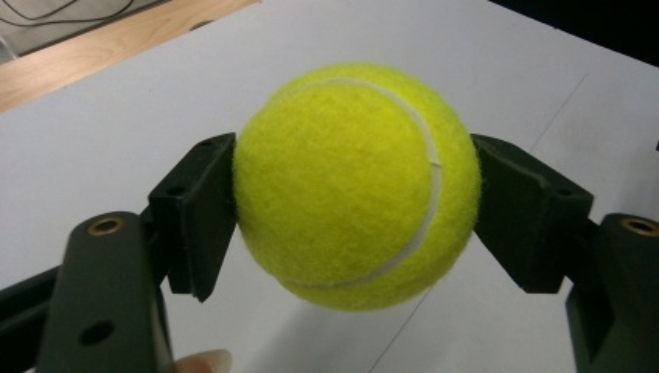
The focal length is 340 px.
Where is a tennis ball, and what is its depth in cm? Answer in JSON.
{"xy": [358, 174], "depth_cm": 7.9}
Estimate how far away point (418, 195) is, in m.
0.079
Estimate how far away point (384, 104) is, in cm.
8.3
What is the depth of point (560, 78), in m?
0.309
